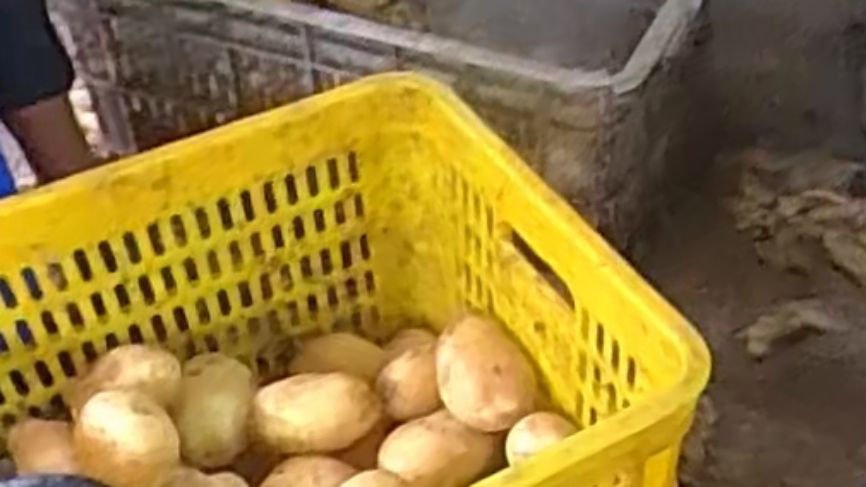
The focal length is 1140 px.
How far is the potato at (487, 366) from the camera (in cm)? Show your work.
Endpoints: (487, 316), (487, 432)
True span ≈ 8.1 cm
Span in pixels = 432 - 316 = 116 px
Distance = focal length × true span / span in pixels = 1140 × 8.1 / 116 = 79.6 cm
